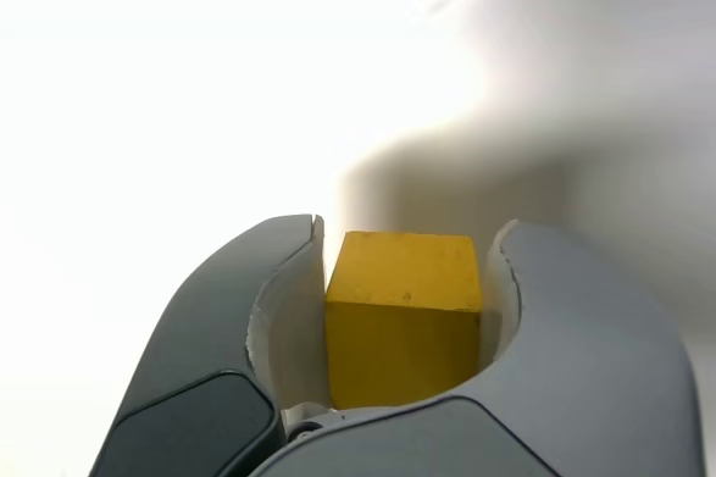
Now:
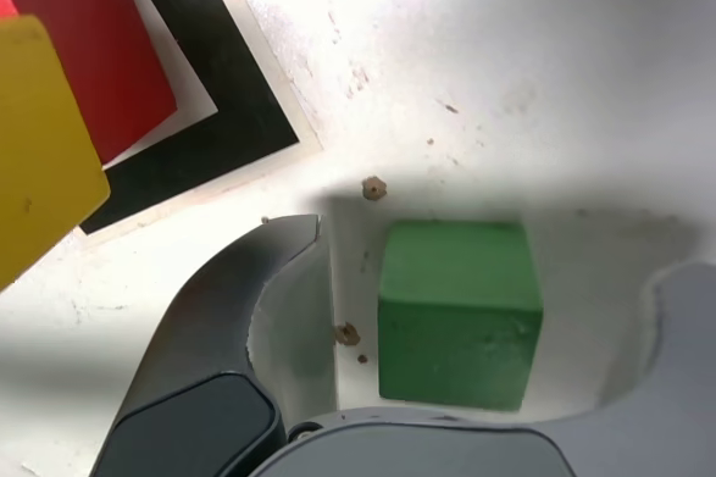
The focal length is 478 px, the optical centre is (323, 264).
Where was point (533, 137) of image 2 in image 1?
out of view
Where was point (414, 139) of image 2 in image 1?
out of view
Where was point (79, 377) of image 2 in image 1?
out of view
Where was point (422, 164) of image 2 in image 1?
out of view
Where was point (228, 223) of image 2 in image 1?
out of view
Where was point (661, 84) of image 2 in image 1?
out of view
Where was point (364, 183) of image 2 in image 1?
out of view
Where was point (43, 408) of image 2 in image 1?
out of view
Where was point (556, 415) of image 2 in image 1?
out of view
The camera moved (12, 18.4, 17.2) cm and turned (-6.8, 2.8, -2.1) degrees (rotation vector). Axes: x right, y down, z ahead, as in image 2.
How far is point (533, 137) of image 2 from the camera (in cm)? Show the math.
Same point in image 1: out of view, so can't triangulate
Estimated depth ≈ 12.7 cm
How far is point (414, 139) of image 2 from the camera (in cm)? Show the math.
Same point in image 1: out of view, so can't triangulate
Estimated depth ≈ 13.4 cm
